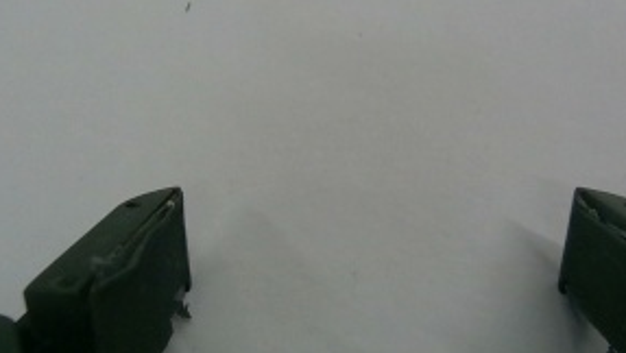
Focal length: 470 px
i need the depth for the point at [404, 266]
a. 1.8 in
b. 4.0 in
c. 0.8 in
b.
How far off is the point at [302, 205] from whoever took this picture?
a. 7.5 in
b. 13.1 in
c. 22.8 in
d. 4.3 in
d.
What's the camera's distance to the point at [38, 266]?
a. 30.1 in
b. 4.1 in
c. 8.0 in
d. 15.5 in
b.
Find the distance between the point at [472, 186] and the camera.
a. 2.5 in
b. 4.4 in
b.
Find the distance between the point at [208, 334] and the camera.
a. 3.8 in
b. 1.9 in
a.
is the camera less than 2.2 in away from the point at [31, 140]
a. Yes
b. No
b.
